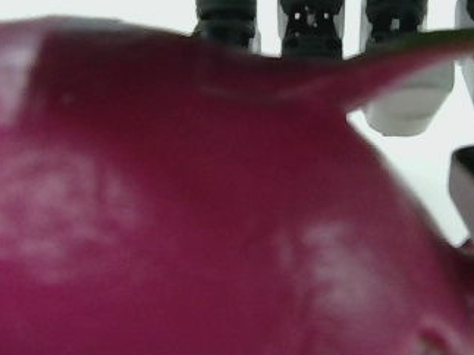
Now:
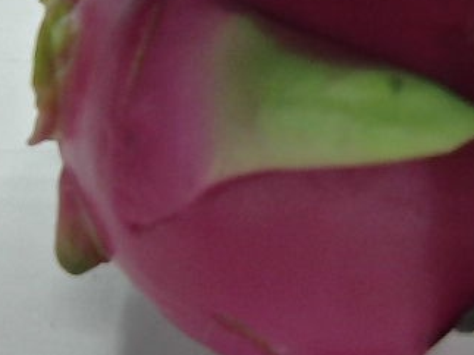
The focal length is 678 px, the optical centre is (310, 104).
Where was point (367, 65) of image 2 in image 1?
out of view
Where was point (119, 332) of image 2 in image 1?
out of view
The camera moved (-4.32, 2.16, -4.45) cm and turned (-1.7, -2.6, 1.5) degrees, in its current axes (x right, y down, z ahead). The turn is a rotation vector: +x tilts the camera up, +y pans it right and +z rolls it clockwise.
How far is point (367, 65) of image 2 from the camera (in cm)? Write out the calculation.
In image 1: out of view, so can't triangulate
Estimated depth ~ 9.1 cm
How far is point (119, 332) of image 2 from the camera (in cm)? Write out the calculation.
In image 1: out of view, so can't triangulate
Estimated depth ~ 17.8 cm
